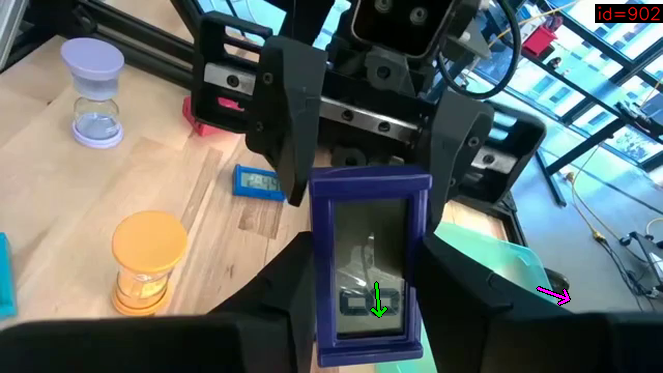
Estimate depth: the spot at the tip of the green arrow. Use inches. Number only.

4.0

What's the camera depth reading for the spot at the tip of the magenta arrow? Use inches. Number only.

83.9

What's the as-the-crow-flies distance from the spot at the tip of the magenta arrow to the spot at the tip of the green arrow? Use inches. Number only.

102.1

